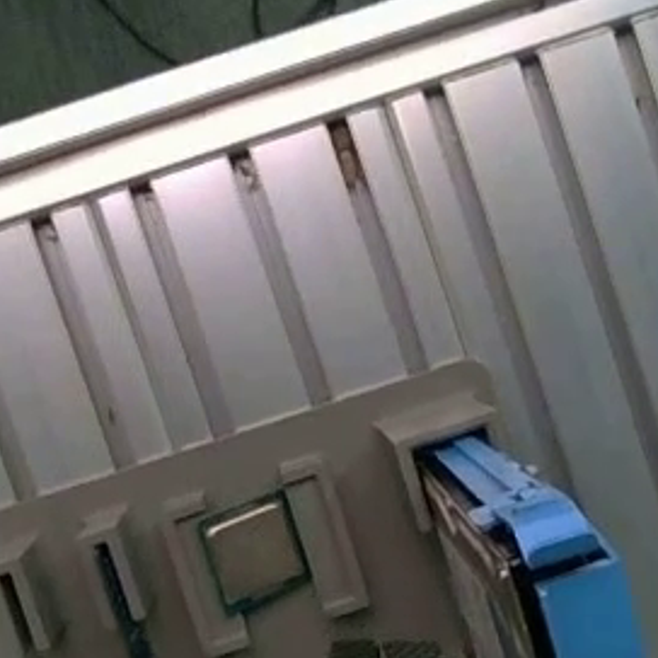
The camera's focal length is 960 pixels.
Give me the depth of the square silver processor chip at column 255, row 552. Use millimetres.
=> approximately 358 millimetres
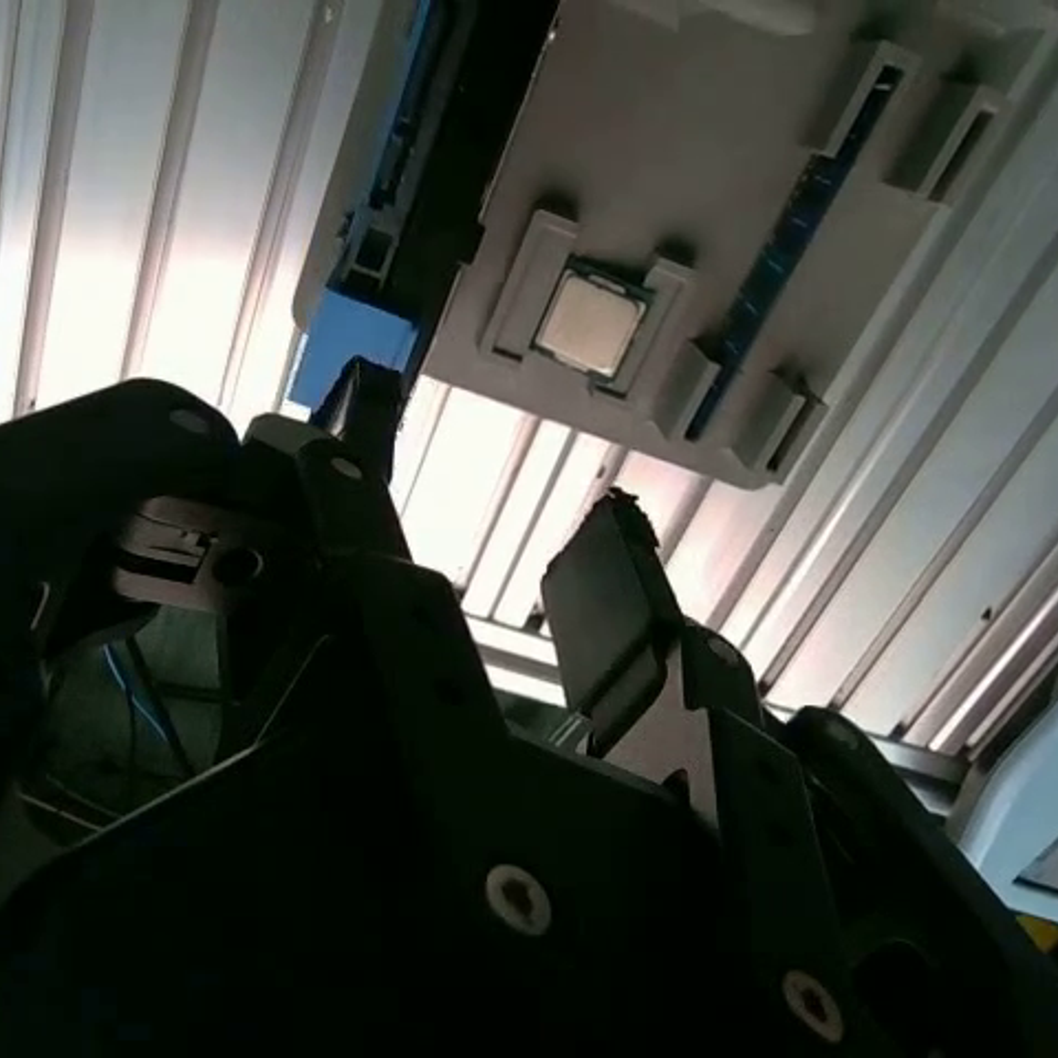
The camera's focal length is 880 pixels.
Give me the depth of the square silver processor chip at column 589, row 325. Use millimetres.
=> approximately 324 millimetres
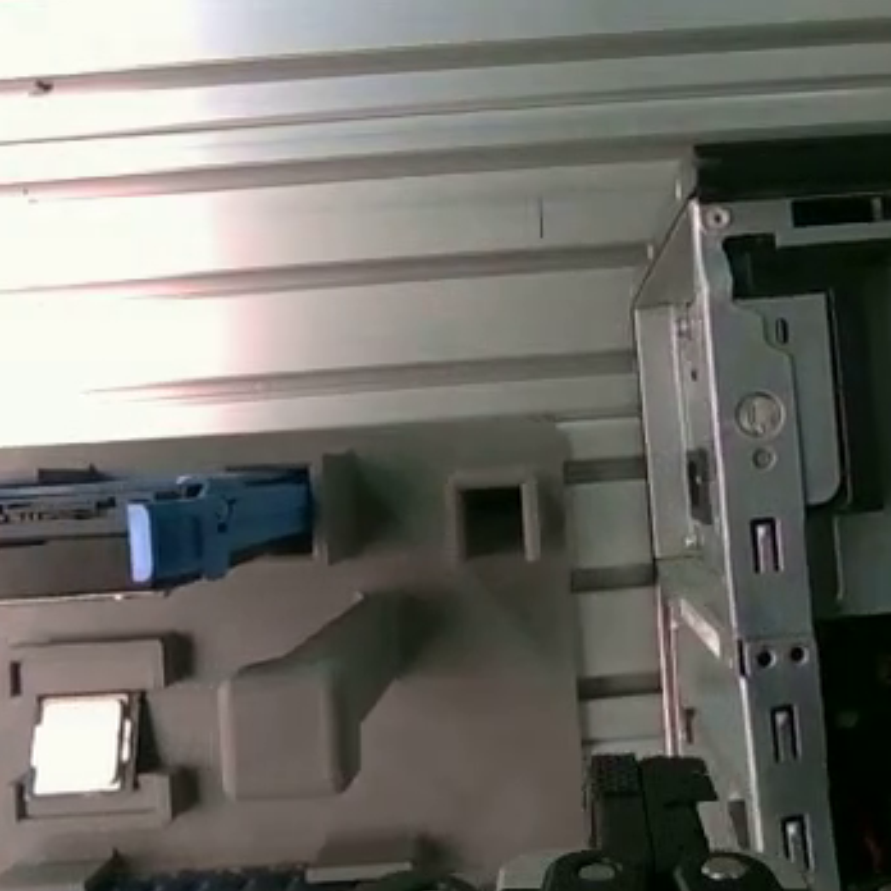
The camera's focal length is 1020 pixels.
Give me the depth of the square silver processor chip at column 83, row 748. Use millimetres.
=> approximately 353 millimetres
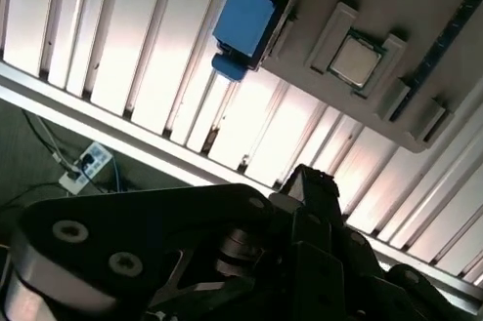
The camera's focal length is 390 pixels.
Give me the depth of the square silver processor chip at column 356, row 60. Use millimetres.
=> approximately 317 millimetres
